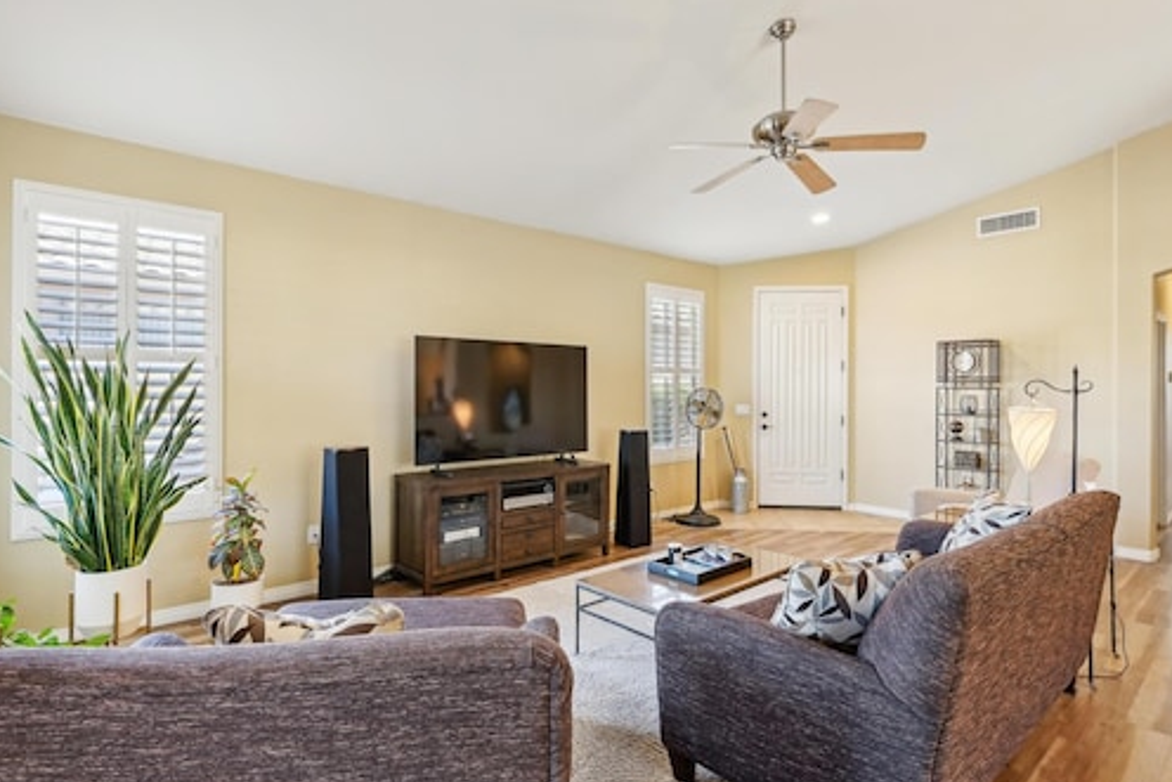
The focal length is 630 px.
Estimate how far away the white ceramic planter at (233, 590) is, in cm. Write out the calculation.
Endpoints: (209, 593), (264, 591)
Actual size ≈ 28.0 cm
Size in pixels = √((264 − 209)² + (593 − 591)²) = 55 px
Distance = focal length × actual size ÷ size in pixels = 630 × 28.0 ÷ 55 = 320.7 cm
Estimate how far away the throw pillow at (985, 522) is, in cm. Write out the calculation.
Endpoints: (938, 551), (1033, 509)
Actual size ≈ 37.0 cm
Size in pixels = √((1033 − 938)² + (551 − 509)²) = 104 px
Distance = focal length × actual size ÷ size in pixels = 630 × 37.0 ÷ 104 = 224.1 cm
